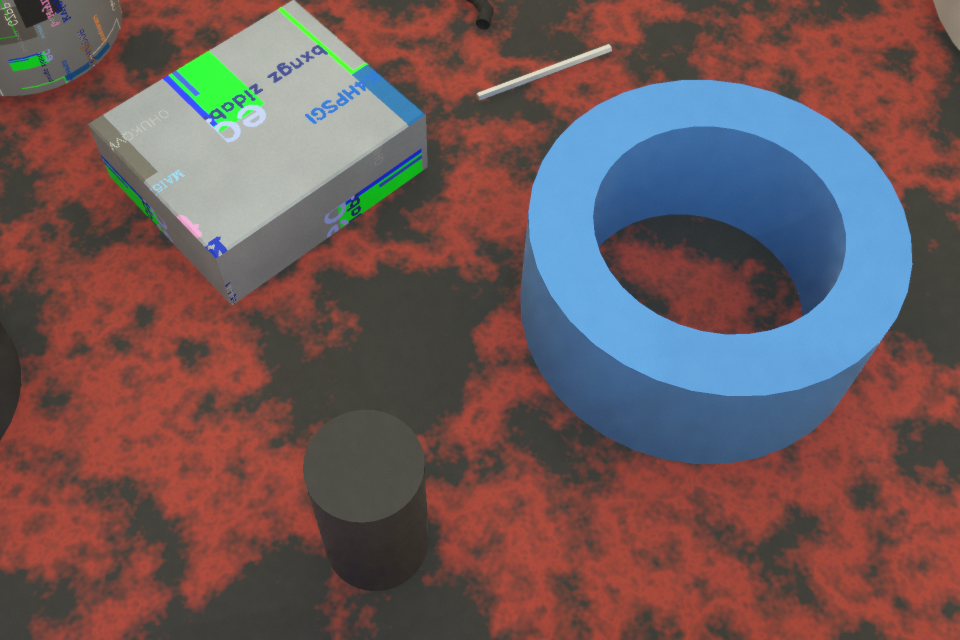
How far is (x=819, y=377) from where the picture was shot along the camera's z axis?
0.313 meters

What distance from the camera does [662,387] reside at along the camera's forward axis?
314 millimetres

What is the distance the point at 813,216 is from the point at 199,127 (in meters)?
0.203

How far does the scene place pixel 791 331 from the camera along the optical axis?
32.0 centimetres

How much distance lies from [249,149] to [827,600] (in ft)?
0.753

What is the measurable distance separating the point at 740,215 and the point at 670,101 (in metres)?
0.053

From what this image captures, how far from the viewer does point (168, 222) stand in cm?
37.2

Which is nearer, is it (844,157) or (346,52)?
(844,157)

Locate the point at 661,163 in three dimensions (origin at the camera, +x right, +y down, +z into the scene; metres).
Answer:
(0.060, -0.052, 0.370)

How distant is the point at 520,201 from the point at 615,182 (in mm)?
48

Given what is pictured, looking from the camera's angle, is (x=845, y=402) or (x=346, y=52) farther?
(x=346, y=52)

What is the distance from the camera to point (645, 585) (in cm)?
33.1

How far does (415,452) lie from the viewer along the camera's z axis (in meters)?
0.288

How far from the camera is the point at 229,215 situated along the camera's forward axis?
1.173ft

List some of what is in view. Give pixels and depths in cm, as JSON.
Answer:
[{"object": "cylinder", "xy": [369, 498], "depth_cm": 28.1}]

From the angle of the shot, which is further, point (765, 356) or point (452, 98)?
point (452, 98)

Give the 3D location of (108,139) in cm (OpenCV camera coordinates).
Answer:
(-12.3, -6.0, 37.2)

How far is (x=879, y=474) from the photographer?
35.0 centimetres
